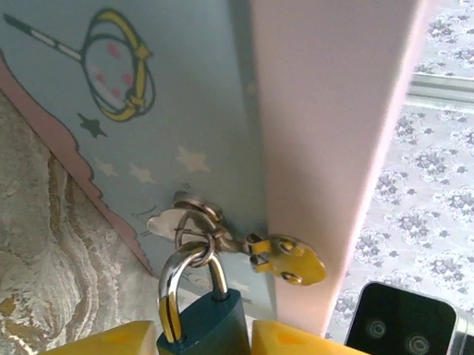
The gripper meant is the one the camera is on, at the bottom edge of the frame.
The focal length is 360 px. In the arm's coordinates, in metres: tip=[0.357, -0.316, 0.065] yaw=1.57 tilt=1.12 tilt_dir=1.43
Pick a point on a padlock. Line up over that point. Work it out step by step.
Padlock: at (204, 348)
Going straight down, the gripper lands at: (202, 340)
Gap right in the picture: about -0.007 m
Gap up in the picture: about 0.007 m (measured parallel to the ground, though from here the point appears below the landing spot)
Picture right, in the arm's axes = (cos(yaw), sin(yaw)) = (cos(1.57), sin(1.57)) = (0.001, 1.000)
Picture up, in the arm's axes = (-sin(yaw), cos(yaw)) = (-1.000, 0.001)
Move = gap right * picture right + gap up * picture up = -0.007 * (0.001, 1.000) + 0.007 * (-1.000, 0.001) = (-0.007, -0.007) m
New position = tip + move = (0.357, -0.316) + (-0.007, -0.007) = (0.350, -0.323) m
Distance to move = sqrt((-0.007)^2 + (-0.007)^2) = 0.010 m
Already lined up (within 0.02 m)? 0.010 < 0.02, so yes
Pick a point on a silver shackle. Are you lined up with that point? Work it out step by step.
Silver shackle: at (191, 251)
Going straight down, the gripper lands at: (202, 340)
Gap right in the picture: about 0.004 m
Gap up in the picture: about 0.024 m
Picture right, in the arm's axes = (cos(yaw), sin(yaw)) = (cos(1.57), sin(1.57)) = (0.001, 1.000)
Picture up, in the arm's axes = (-sin(yaw), cos(yaw)) = (-1.000, 0.001)
Move = gap right * picture right + gap up * picture up = 0.004 * (0.001, 1.000) + 0.024 * (-1.000, 0.001) = (-0.024, 0.004) m
New position = tip + move = (0.357, -0.316) + (-0.024, 0.004) = (0.333, -0.312) m
Distance to move = sqrt((-0.024)^2 + 0.004^2) = 0.024 m
Lined up (within 0.02 m)? 0.024 >= 0.02, so no
